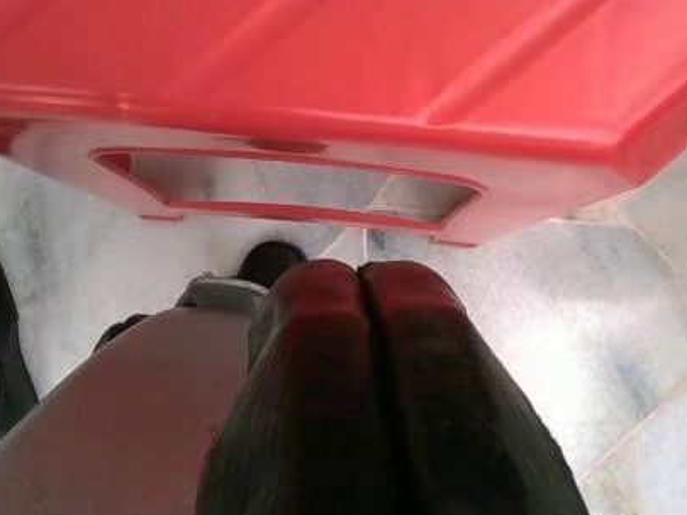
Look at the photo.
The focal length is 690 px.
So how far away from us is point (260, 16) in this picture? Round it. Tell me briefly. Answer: Point (260, 16) is at a depth of 19 centimetres.
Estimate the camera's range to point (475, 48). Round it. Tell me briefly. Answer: The range from the camera to point (475, 48) is 20 centimetres.
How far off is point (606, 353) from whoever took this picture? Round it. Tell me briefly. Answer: The distance from the camera to point (606, 353) is 64 centimetres.
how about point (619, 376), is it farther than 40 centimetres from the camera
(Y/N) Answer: Y
